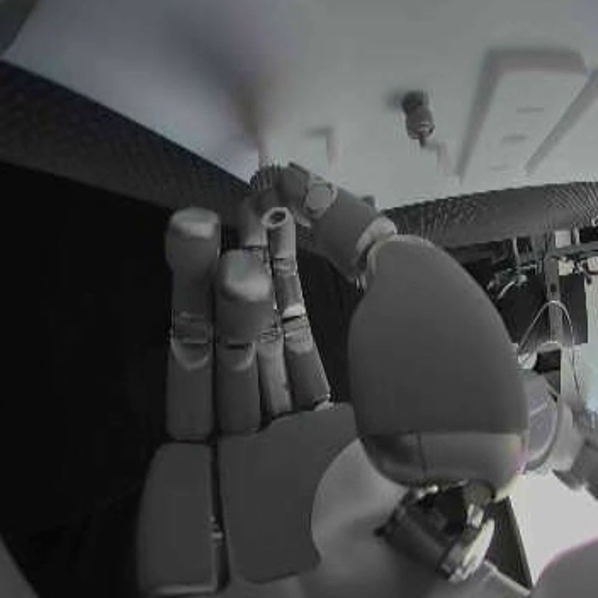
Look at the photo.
I want the one farther from the camera, the spot at column 255, row 101 or the spot at column 388, row 41. the spot at column 255, row 101
Which sits in front relative to the camera, the spot at column 226, row 155 or the spot at column 267, row 87? the spot at column 267, row 87
Quick one: the spot at column 434, row 157 or the spot at column 310, row 22, which is farther out from the camera? the spot at column 434, row 157
